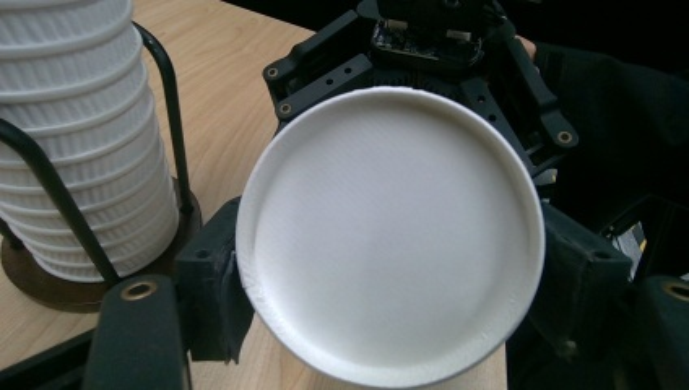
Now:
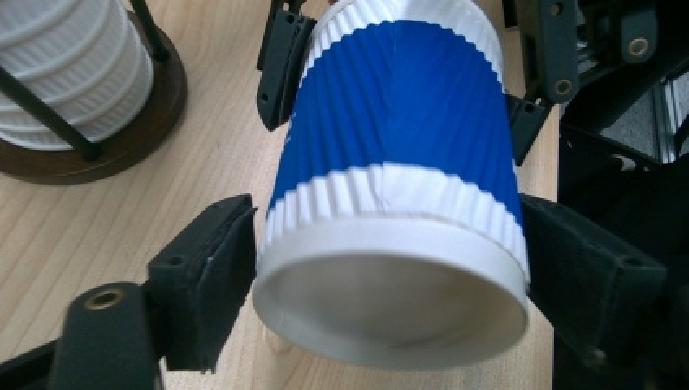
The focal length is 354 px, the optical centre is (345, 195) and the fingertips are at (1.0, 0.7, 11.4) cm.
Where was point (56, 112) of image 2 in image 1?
[95, 238]
